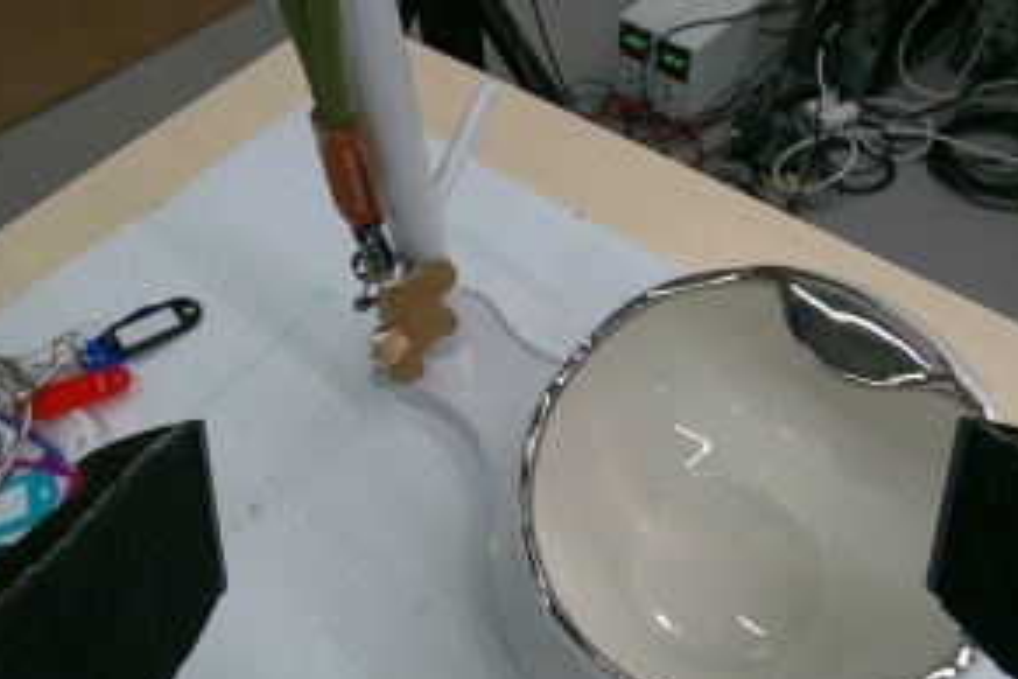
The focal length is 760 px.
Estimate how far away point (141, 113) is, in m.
1.62
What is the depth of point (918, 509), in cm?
20.8
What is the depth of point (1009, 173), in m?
1.23
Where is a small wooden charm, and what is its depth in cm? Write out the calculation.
Pixel: (407, 316)
Edges: (383, 320), (456, 320)
Span in the image = 456 − 383 = 73 px
Physical span ≈ 2.9 cm
Depth = focal length × physical span ÷ span in the image = 760 × 2.9 ÷ 73 = 30.2 cm
